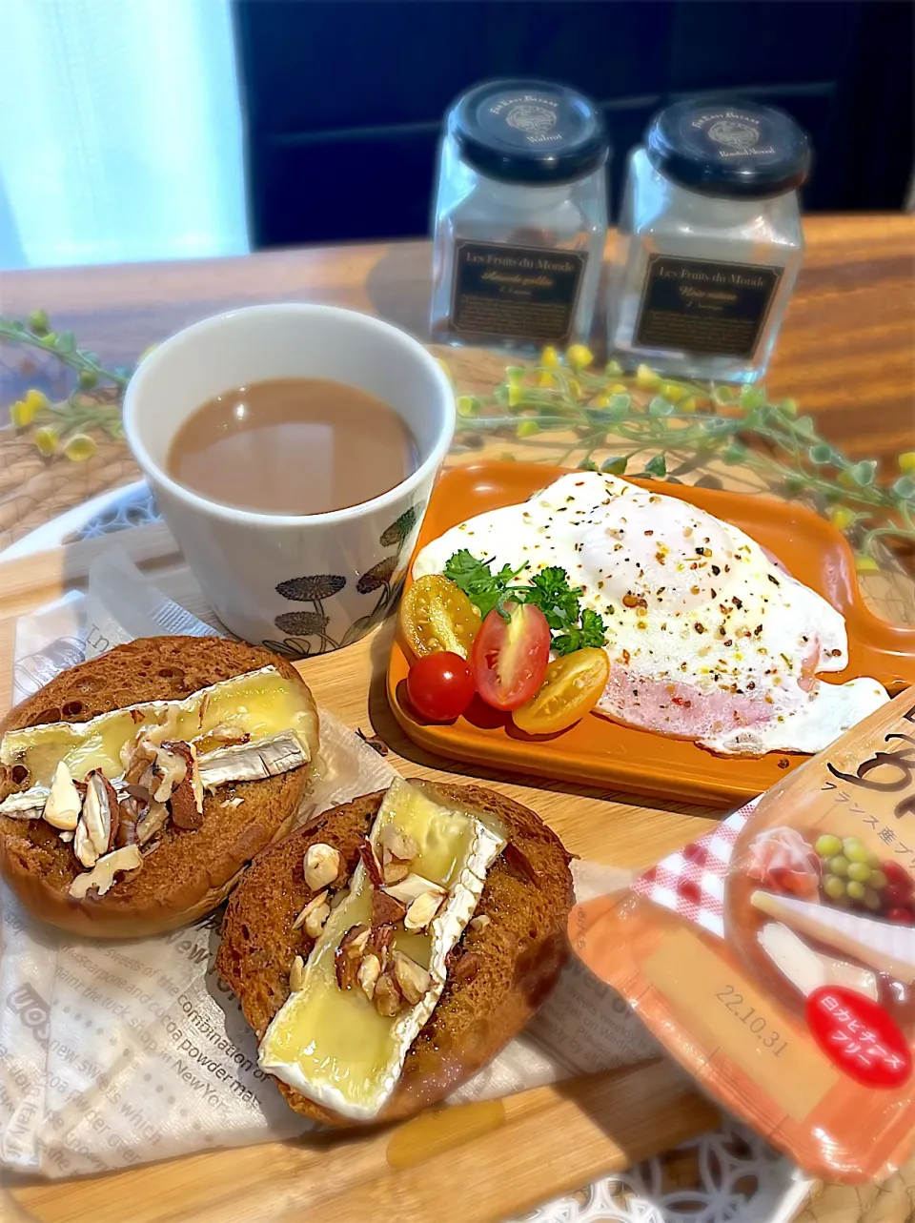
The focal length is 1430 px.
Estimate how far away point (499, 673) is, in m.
0.381
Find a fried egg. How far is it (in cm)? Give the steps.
Pixel: (681, 615)
Opposite edges: (508, 505), (853, 722)
Apparent size = √((853 - 508)² + (722 - 505)²) = 408 px
Physical size ≈ 11.5 cm
Distance from the camera = focal length × physical size / apparent size = 1430 × 11.5 / 408 = 40.3 cm
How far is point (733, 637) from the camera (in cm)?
40.2
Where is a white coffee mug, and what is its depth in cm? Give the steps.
Pixel: (293, 550)
Opposite edges: (268, 306), (317, 653)
Apparent size = √((317 - 268)² + (653 - 306)²) = 350 px
Physical size ≈ 9.3 cm
Distance from the camera = focal length × physical size / apparent size = 1430 × 9.3 / 350 = 38.0 cm
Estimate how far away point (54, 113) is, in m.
0.553
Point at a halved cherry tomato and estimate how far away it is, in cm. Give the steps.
Pixel: (510, 656)
Opposite edges: (497, 708), (525, 603)
Apparent size = √((525 - 497)² + (708 - 603)²) = 109 px
Physical size ≈ 2.9 cm
Distance from the camera = focal length × physical size / apparent size = 1430 × 2.9 / 109 = 38.0 cm
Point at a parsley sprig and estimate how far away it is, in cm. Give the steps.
Pixel: (538, 593)
Opposite edges: (448, 560), (605, 632)
Apparent size = √((605 - 448)² + (632 - 560)²) = 173 px
Physical size ≈ 4.8 cm
Distance from the camera = focal length × physical size / apparent size = 1430 × 4.8 / 173 = 39.7 cm
